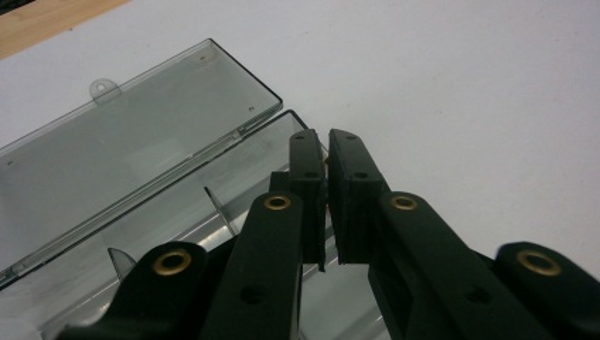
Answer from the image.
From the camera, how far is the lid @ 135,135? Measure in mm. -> 222mm
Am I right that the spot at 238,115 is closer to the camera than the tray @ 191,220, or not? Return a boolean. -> false
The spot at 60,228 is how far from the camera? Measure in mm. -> 194mm
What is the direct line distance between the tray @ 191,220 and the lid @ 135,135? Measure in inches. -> 3.3in
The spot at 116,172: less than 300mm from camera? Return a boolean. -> true
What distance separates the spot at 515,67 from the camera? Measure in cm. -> 22.7cm
